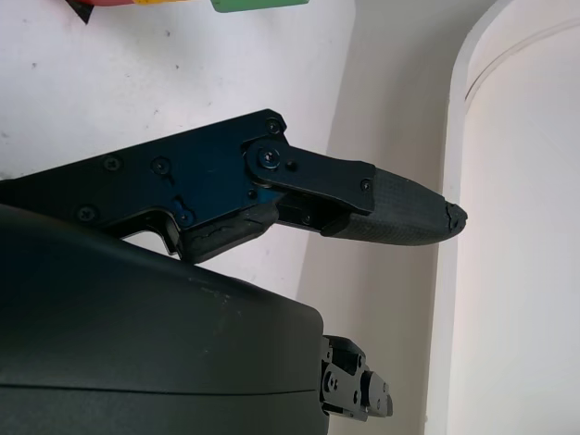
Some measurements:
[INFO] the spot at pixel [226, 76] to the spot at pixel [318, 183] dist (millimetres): 306
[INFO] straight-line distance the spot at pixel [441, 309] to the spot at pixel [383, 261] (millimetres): 129
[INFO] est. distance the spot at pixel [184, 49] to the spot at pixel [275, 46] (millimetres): 180
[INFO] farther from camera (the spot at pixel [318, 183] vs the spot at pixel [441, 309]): spot at pixel [441, 309]
